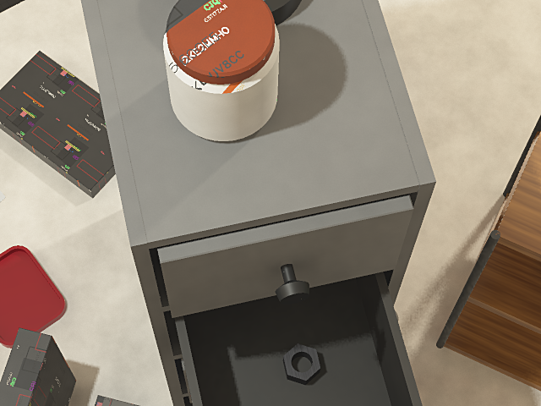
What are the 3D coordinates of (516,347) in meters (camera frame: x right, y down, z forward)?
(0.304, 0.178, 1.438)

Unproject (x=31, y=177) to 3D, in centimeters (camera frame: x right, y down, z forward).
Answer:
(-31.5, -3.4, 153.9)

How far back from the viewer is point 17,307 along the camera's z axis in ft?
4.801

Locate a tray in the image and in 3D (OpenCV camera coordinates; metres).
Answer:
(25, 295), at (-0.309, 0.117, 1.470)

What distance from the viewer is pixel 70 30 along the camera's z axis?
1629 mm

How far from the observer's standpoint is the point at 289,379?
1110 mm

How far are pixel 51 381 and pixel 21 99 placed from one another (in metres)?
0.430

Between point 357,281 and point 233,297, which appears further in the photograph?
point 357,281

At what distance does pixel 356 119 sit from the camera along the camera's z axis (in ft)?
2.933

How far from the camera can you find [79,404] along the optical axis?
141.8 centimetres

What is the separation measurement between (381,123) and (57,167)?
0.724 meters

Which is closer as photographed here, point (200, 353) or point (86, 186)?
point (200, 353)

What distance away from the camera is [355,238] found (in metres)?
0.911

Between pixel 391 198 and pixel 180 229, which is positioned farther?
pixel 391 198

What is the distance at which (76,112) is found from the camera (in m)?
1.547

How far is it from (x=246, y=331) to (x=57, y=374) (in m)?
0.298

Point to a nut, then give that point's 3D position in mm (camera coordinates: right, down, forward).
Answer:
(301, 353), at (29, 143, 1112)

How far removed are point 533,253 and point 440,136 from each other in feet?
1.563

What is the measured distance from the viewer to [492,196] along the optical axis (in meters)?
1.535
